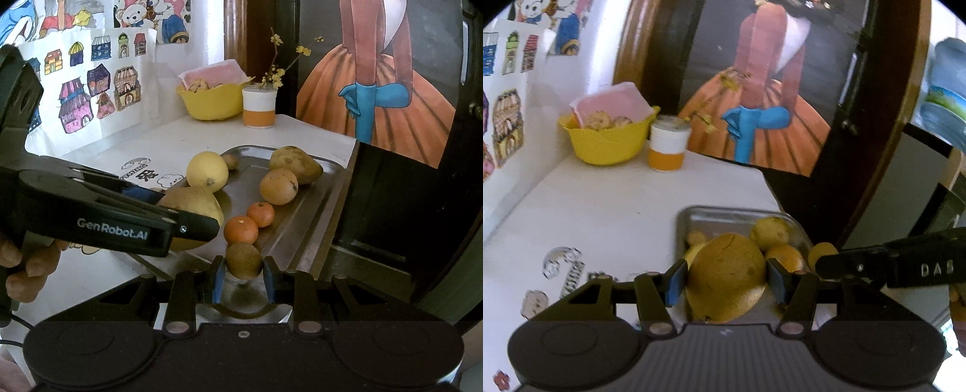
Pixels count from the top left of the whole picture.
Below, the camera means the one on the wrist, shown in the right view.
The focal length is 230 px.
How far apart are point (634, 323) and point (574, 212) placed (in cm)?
20.6

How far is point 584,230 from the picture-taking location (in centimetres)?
26.6

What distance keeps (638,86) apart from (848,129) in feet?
2.650

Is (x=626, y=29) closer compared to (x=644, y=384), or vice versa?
(x=644, y=384)

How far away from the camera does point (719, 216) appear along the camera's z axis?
36.3 centimetres

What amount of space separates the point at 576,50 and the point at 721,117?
54.2 cm

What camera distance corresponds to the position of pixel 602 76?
43.4cm

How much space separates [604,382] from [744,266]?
0.361ft

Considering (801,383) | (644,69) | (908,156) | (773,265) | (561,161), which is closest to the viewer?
(801,383)

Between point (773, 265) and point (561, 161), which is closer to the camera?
point (773, 265)

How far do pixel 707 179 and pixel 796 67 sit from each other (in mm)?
576

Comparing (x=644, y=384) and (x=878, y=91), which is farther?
(x=878, y=91)

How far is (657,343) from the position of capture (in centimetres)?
5.1

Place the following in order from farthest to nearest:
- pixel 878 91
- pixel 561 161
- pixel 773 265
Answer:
pixel 878 91 → pixel 561 161 → pixel 773 265

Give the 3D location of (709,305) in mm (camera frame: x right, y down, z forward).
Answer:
(-11, 59, 128)

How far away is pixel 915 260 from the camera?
0.083 meters

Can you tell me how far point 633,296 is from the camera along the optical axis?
0.298ft

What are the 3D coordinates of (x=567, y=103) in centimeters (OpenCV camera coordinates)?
(-34.9, -23.4, 35.8)

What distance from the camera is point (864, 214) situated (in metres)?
0.756

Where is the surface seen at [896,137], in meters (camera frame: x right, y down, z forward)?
(0.614, -0.259, 0.602)

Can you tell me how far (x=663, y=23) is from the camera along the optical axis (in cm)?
48.3

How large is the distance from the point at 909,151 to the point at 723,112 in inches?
26.54

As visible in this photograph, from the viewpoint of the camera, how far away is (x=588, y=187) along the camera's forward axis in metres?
0.346
